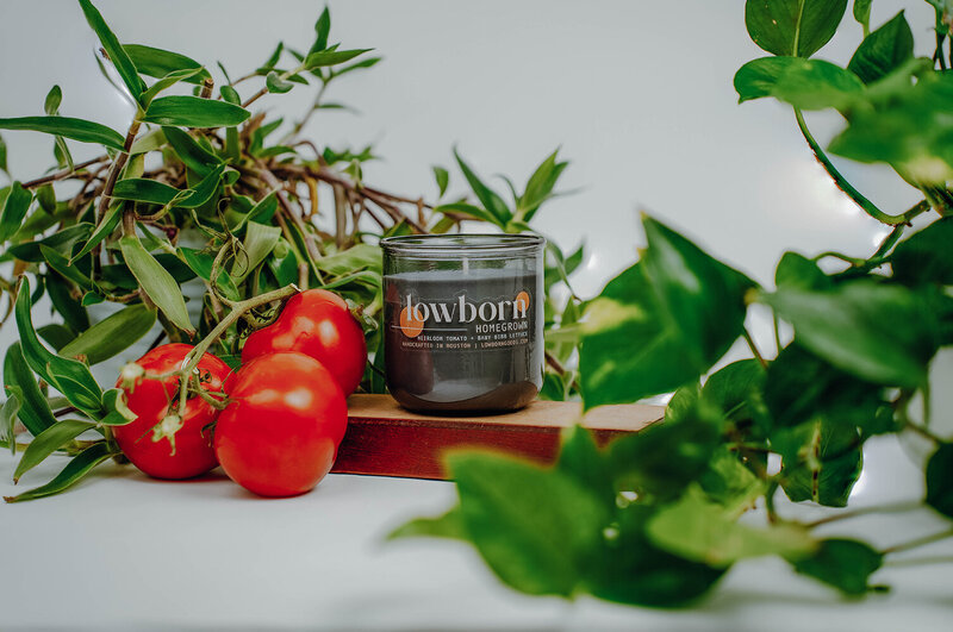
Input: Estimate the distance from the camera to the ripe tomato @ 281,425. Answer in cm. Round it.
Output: 62 cm.
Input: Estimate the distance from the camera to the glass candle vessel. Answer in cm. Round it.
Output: 66 cm.
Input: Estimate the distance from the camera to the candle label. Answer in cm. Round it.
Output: 66 cm.
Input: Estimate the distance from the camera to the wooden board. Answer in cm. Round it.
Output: 68 cm.
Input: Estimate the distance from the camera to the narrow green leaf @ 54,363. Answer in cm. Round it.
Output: 63 cm.
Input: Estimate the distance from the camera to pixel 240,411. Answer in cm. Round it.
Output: 62 cm.
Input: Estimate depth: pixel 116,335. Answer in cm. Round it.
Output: 71 cm.
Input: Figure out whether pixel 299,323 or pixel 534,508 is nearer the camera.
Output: Pixel 534,508.
